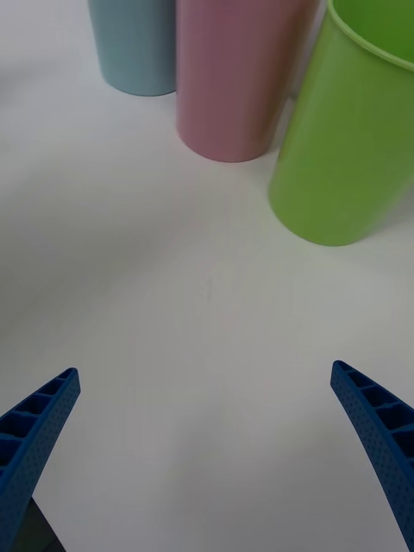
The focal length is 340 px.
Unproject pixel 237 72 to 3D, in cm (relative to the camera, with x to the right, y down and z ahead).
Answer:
(3.8, -22.6, 36.9)

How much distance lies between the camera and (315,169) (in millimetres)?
338

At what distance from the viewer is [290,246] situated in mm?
419

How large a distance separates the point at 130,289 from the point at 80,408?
0.129m

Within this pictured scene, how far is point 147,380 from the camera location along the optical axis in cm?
32.8

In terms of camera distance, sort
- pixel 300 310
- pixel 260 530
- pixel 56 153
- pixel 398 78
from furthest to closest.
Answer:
pixel 56 153, pixel 300 310, pixel 260 530, pixel 398 78

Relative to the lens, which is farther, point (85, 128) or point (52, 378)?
point (85, 128)

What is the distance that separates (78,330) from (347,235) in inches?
12.54

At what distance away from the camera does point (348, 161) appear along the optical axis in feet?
1.009

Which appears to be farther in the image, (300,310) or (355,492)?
(300,310)

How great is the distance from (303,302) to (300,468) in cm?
16.8

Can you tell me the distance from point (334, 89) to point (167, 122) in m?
0.293

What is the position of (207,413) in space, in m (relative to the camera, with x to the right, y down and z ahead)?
(0.004, 0.127, 0.319)

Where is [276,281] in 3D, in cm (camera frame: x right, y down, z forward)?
(8.4, 0.4, 39.3)

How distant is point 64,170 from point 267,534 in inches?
18.01

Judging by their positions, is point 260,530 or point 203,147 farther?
point 203,147

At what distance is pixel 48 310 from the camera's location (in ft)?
1.155

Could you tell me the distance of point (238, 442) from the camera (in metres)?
0.310

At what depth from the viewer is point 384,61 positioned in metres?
0.233

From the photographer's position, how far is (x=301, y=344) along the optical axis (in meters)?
0.360

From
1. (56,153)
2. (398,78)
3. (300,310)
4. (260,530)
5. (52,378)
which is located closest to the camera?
(398,78)

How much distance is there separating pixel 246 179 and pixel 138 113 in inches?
7.83

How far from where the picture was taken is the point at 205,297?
37.5 centimetres
